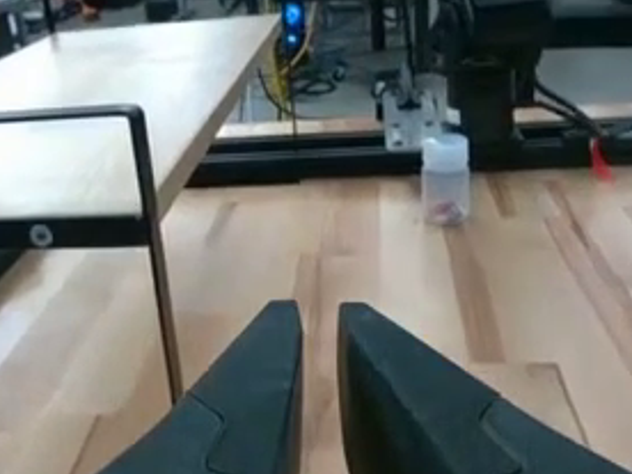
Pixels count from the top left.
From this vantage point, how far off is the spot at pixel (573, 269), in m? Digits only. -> 0.483
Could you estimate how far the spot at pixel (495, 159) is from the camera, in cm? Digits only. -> 64.0
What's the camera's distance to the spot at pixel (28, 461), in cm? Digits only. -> 34.5
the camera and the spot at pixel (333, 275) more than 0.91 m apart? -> no
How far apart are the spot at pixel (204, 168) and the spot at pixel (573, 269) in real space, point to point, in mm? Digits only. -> 323
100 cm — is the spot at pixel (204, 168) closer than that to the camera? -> yes
